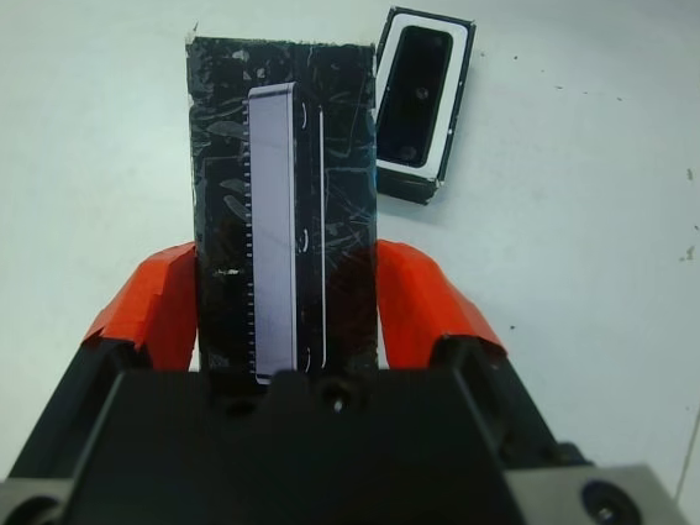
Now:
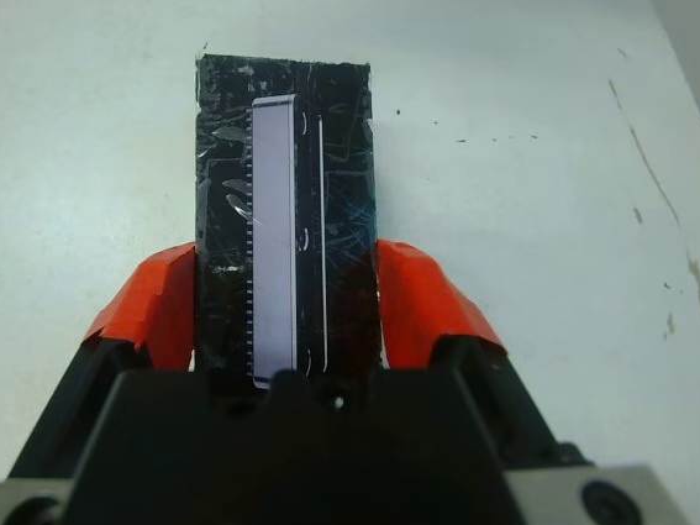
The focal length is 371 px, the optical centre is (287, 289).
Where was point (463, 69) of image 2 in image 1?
[582, 29]
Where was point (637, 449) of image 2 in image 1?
[623, 299]
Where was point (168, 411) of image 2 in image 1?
on the gripper
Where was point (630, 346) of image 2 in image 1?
[644, 237]
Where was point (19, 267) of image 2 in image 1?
hidden
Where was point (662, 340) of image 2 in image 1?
[674, 243]
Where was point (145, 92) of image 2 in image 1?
out of view
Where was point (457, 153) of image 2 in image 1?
[556, 81]
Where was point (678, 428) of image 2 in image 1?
[665, 301]
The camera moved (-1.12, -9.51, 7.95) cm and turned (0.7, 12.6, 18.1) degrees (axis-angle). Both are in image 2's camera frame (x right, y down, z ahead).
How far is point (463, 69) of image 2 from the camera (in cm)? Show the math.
Same point in image 1: (582, 29)
Lens distortion: too large to triangulate
Depth by eye: about 17.5 cm
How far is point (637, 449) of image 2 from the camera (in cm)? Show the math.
Same point in image 1: (623, 299)
Lens distortion: too large to triangulate
Depth by eye: about 13.1 cm
